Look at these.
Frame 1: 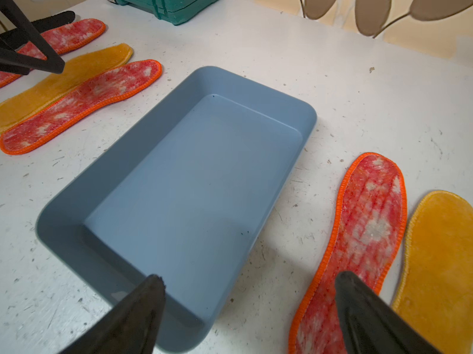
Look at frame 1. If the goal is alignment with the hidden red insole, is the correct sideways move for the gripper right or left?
Right
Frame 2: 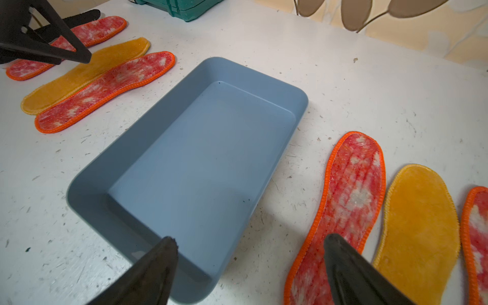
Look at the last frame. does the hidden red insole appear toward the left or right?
Right
